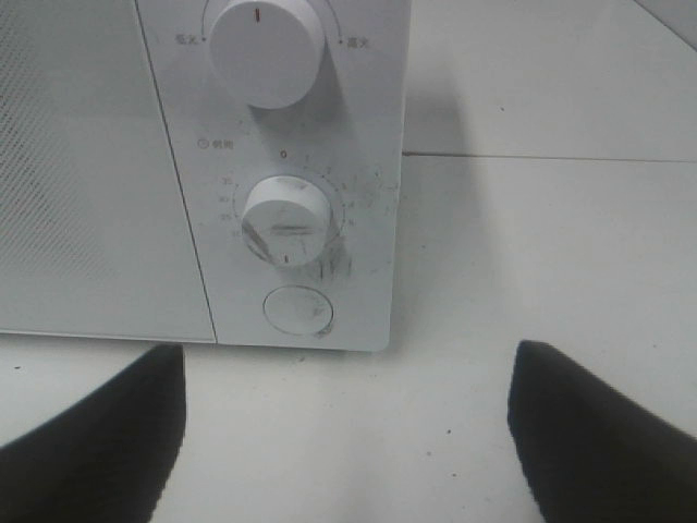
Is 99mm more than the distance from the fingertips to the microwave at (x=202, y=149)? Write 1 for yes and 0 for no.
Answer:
0
